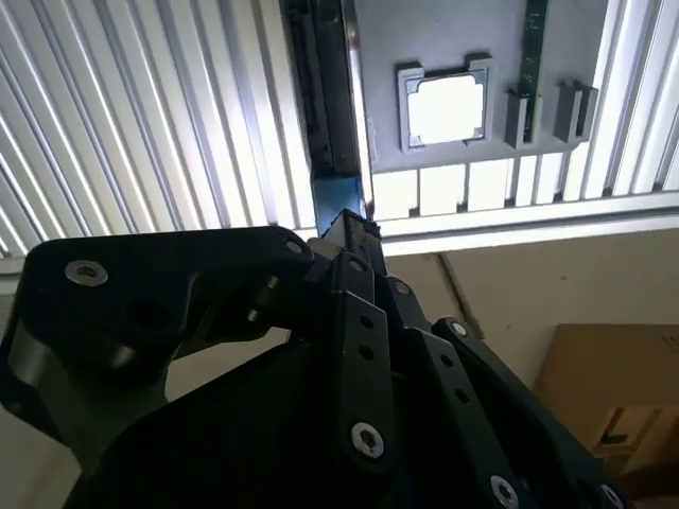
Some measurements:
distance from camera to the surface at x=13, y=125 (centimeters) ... 31
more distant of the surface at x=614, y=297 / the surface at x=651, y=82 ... surface at x=614, y=297
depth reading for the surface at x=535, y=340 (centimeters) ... 153
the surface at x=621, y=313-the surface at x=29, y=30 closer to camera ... surface at x=29, y=30
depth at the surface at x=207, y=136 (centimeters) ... 31
